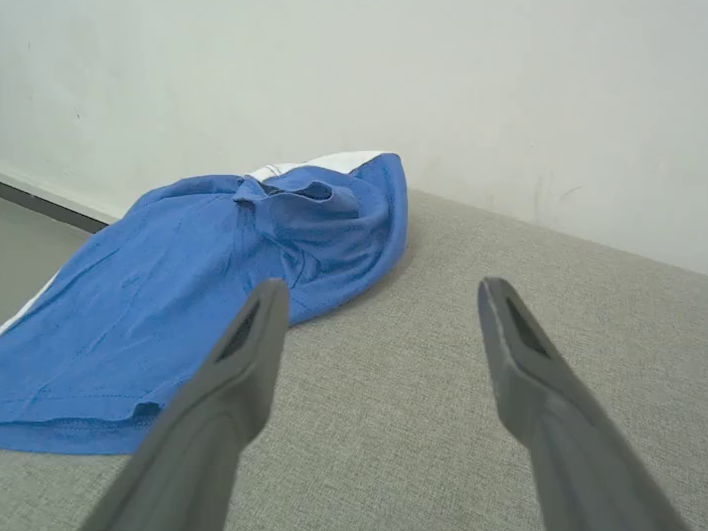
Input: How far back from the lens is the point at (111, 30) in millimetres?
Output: ~811 mm
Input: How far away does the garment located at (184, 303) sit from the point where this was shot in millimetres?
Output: ~330 mm
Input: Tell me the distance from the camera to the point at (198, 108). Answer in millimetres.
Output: ~808 mm
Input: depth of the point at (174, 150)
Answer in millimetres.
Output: ~885 mm
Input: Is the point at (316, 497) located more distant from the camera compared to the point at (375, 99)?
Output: no
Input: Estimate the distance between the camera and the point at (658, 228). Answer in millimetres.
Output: ~559 mm
